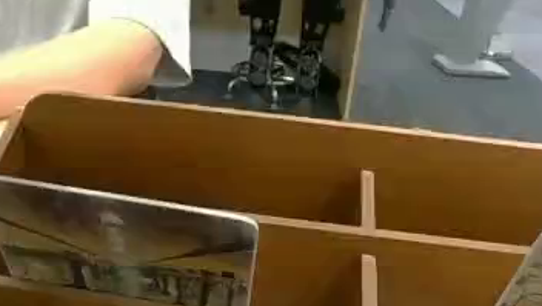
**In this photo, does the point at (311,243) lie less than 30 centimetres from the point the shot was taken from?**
yes

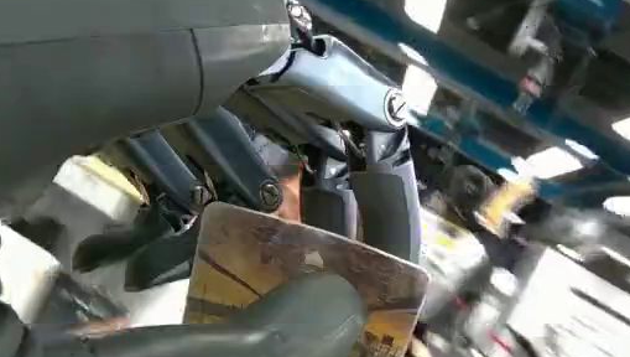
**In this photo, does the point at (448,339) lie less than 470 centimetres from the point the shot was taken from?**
yes

